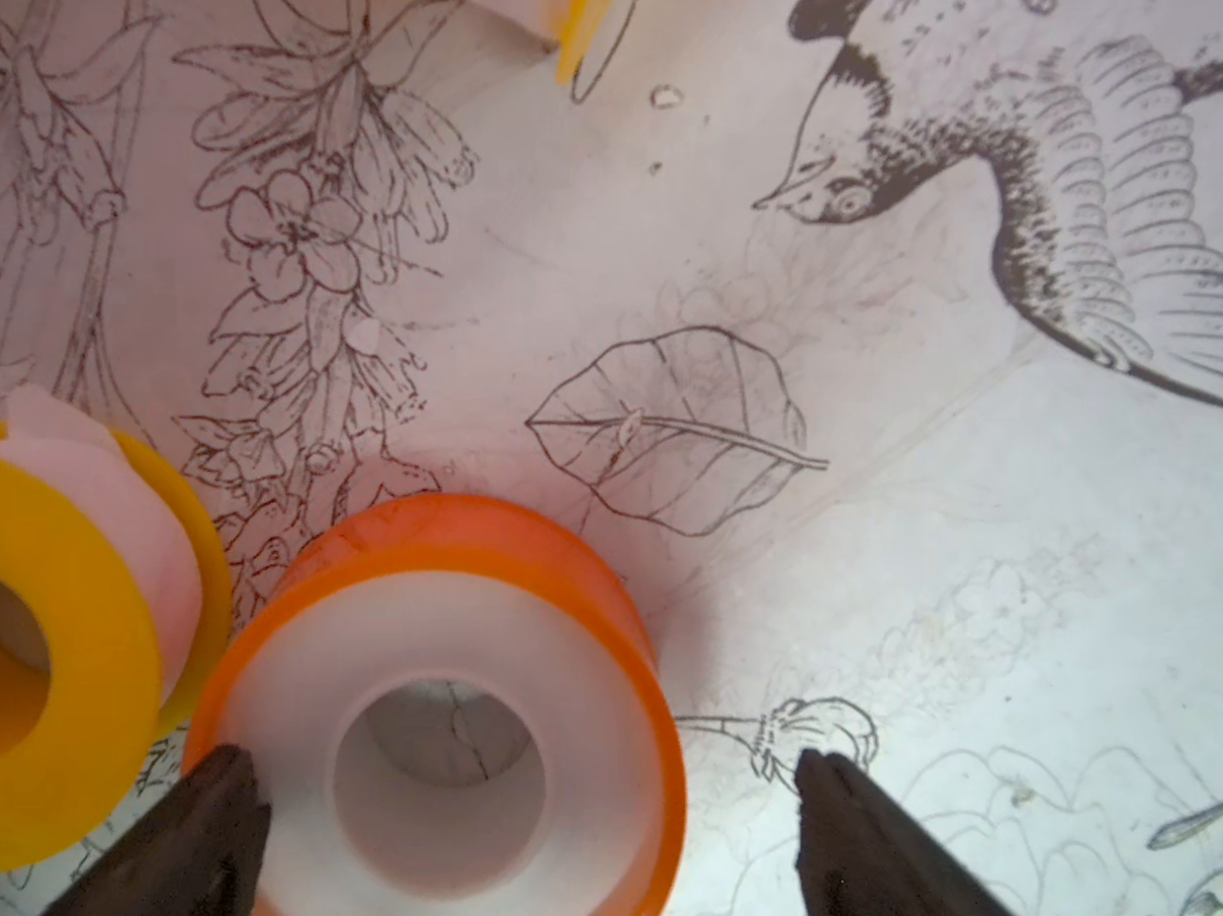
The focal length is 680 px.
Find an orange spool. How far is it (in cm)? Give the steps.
Location: (433, 569)
Edges: (274, 819), (665, 702)
Size in the image = sqrt((665 - 274)^2 + (819 - 702)^2) = 408 px
Physical size ≈ 5.4 cm
Distance from the camera = focal length * physical size / size in the image = 680 * 5.4 / 408 = 9.0 cm
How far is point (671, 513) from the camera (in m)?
0.12
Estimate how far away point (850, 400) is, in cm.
11.3
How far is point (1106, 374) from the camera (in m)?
0.11
